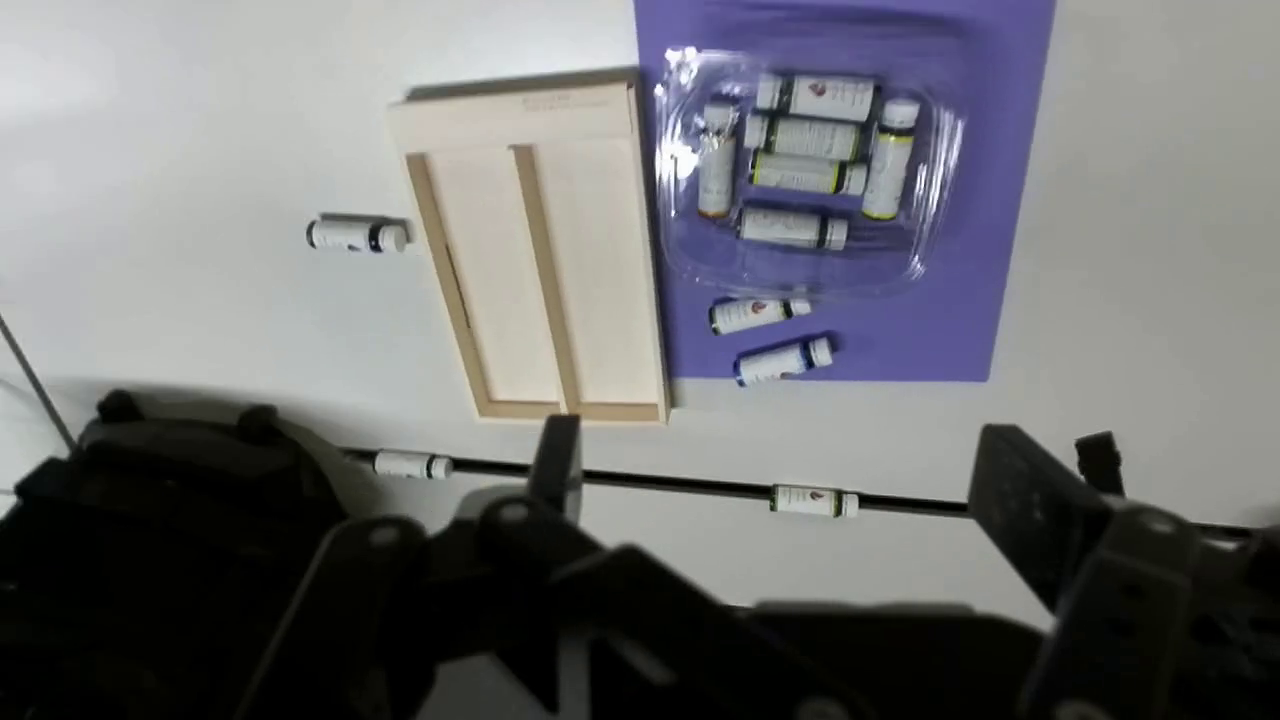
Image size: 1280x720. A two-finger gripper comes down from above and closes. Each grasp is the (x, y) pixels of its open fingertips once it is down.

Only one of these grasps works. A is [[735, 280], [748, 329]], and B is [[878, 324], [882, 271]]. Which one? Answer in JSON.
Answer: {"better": "A", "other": "slips"}

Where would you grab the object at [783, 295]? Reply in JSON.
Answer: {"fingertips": [[760, 268], [779, 324]]}

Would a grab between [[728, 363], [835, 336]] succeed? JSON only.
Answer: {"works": true}

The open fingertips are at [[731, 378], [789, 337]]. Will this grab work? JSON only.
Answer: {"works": false, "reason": "finger_hits_object"}

